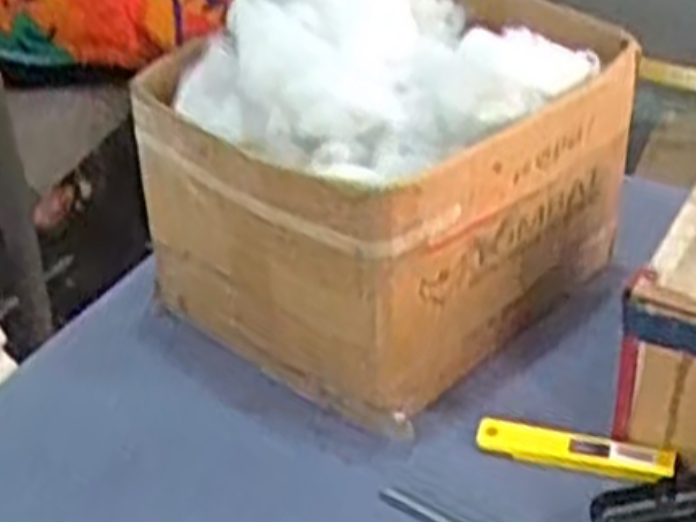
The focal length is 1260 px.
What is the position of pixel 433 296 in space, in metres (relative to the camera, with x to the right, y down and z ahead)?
(0.057, 0.023, 0.833)

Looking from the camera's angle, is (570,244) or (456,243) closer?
(456,243)

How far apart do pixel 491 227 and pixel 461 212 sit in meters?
0.041

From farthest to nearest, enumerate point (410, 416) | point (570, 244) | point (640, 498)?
point (570, 244) → point (410, 416) → point (640, 498)

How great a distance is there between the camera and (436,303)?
83.8 centimetres

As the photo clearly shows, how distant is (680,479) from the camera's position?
2.637 ft

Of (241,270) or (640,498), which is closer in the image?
(640,498)

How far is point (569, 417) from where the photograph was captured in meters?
0.949

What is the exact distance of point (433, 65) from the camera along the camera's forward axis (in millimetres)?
908

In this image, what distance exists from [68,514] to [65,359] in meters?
0.207

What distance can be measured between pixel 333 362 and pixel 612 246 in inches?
12.22

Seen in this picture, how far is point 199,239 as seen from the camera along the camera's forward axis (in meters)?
0.915

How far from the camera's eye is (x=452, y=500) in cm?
82.1

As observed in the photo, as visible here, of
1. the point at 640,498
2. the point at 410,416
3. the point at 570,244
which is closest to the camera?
the point at 640,498

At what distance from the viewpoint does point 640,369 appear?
801 mm

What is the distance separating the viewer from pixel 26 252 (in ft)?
6.471

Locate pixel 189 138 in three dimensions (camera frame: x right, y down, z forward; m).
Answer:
(-0.105, -0.081, 0.862)

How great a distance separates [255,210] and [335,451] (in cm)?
17.3

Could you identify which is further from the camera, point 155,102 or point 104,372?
point 104,372

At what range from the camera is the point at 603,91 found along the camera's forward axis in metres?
0.881

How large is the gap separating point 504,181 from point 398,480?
0.703 ft

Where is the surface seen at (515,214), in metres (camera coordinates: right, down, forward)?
(0.118, -0.033, 0.882)

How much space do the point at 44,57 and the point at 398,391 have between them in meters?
1.315
